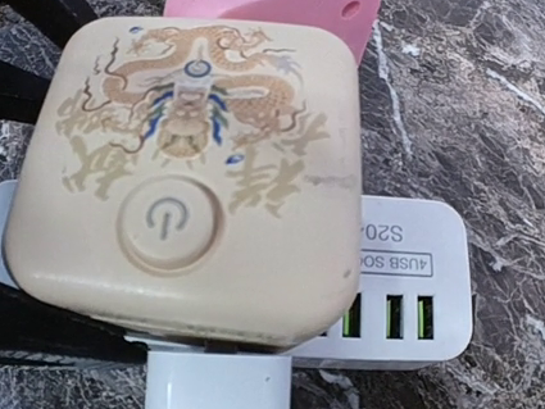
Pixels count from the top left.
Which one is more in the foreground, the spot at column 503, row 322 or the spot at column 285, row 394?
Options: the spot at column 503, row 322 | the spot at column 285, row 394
the spot at column 285, row 394
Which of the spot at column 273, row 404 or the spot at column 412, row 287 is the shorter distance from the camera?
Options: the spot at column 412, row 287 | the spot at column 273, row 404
the spot at column 273, row 404
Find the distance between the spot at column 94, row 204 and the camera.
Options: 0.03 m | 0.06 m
0.06 m
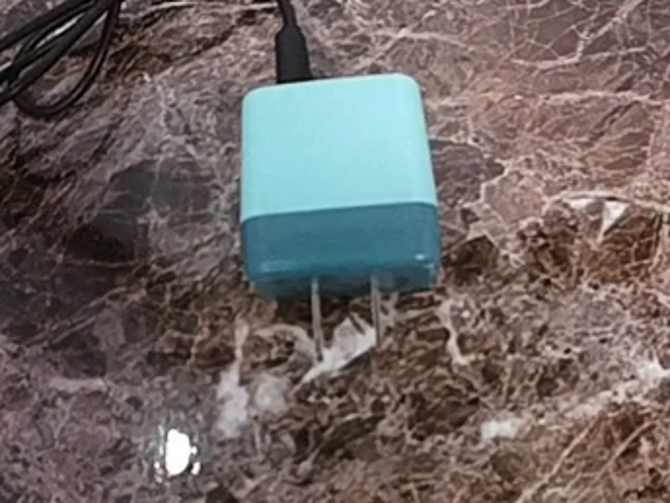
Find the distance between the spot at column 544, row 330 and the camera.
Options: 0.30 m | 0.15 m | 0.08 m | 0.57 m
0.15 m
